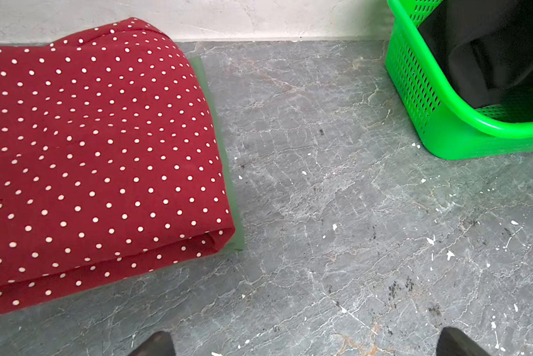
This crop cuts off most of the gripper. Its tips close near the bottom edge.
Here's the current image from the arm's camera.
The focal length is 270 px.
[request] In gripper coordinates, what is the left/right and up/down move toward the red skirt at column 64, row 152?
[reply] 18.0 centimetres to the left and 2.3 centimetres up
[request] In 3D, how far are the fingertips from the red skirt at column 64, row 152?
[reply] 22.4 centimetres
